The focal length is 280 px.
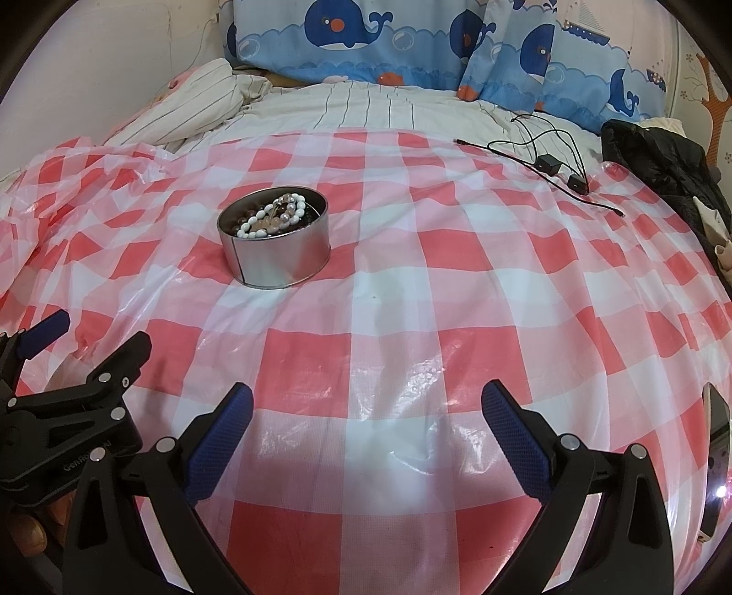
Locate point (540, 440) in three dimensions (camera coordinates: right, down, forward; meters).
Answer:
(0.050, 0.038, 0.063)

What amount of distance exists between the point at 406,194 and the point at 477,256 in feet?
0.408

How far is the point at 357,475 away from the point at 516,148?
0.674 metres

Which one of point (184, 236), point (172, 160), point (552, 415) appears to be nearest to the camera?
point (552, 415)

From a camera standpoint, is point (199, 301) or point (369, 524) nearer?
point (369, 524)

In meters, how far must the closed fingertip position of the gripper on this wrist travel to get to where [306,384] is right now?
0.047

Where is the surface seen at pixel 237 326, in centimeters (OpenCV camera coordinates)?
(-9.3, 1.4, 18.6)

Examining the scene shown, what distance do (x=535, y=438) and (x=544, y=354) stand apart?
119 millimetres

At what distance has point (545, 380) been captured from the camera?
5.90 inches

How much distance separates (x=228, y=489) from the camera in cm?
11.3

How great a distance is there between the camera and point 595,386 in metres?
0.132

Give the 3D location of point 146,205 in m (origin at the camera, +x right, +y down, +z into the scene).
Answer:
(-0.337, -0.155, 0.309)

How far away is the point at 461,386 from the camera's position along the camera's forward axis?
154 mm

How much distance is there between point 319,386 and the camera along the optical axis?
15.6 centimetres

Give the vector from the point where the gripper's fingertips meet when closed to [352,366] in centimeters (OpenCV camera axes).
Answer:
(-1.0, -0.2, 3.5)

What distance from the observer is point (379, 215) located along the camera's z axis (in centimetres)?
26.9

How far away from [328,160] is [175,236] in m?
0.245

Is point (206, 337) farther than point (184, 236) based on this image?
No

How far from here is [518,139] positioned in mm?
514

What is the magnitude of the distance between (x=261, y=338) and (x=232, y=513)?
11.4 centimetres

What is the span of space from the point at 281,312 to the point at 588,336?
0.730 ft

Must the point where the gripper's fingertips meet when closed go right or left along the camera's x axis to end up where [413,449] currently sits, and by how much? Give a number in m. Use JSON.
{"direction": "right", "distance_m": 0.023}

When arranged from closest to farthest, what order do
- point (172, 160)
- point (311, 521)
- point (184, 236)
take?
point (311, 521) → point (184, 236) → point (172, 160)

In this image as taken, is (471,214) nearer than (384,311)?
No

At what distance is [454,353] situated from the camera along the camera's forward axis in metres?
0.166

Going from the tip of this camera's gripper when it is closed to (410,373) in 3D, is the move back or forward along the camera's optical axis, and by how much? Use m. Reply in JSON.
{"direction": "forward", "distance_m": 0.031}

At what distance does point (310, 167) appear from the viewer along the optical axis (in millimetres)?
352
